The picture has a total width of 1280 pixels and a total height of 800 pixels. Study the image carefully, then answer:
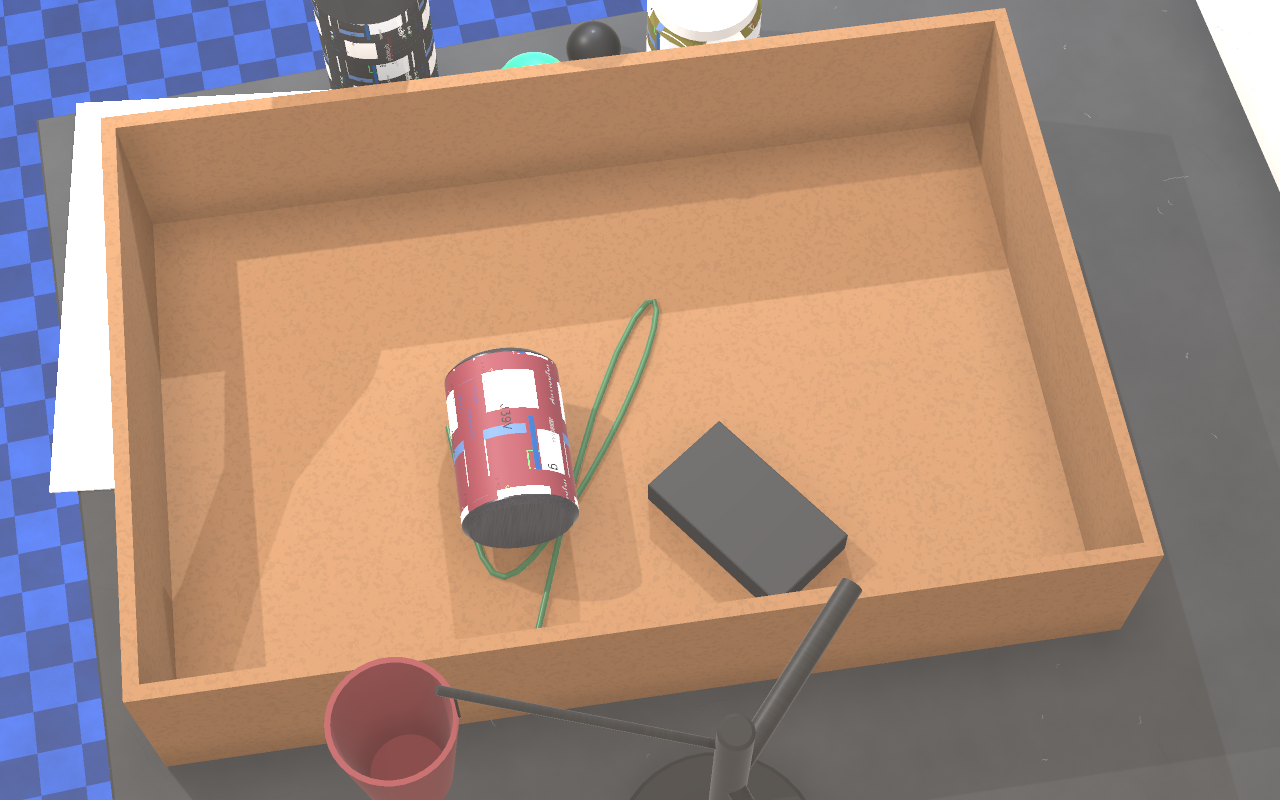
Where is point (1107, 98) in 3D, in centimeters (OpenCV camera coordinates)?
(33.8, -21.8, 148.6)

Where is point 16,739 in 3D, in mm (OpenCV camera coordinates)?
(-653, 355, 2148)

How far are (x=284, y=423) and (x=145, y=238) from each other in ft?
0.53

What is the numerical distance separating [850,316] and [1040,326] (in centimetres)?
12.9

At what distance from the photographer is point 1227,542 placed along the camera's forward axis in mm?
1326

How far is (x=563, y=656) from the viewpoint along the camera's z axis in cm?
118.9

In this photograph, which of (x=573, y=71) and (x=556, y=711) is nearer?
(x=556, y=711)

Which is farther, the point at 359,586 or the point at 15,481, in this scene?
the point at 15,481

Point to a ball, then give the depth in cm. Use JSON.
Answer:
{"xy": [592, 41], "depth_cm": 146.0}

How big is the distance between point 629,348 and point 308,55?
129.6 cm

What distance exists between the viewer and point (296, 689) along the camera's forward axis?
3.841ft

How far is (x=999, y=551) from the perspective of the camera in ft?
4.32

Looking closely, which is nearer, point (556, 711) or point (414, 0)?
point (556, 711)

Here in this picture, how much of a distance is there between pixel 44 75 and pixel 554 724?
1561mm

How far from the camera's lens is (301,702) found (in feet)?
3.91

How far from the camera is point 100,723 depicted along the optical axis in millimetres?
2157

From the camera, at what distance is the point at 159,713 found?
1.17 meters

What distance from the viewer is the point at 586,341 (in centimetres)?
138.7
